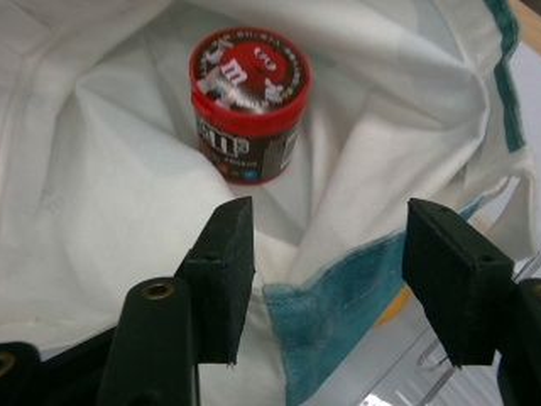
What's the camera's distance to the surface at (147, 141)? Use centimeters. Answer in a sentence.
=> From the lens, the surface at (147, 141) is about 20.6 cm away.
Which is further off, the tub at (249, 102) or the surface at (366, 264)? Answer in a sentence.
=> Between the tub at (249, 102) and the surface at (366, 264), the one lying at greater depth is the tub at (249, 102).
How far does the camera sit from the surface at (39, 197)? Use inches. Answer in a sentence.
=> The surface at (39, 197) appears at a camera distance of 8.2 in.
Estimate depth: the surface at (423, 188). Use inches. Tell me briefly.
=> The surface at (423, 188) is at a depth of 6.5 in.
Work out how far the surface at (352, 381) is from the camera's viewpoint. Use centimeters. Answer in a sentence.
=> In this image, the depth of the surface at (352, 381) is roughly 20.0 cm.
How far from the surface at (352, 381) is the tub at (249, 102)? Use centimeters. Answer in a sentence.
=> The distance from the tub at (249, 102) to the surface at (352, 381) is 16.0 cm.
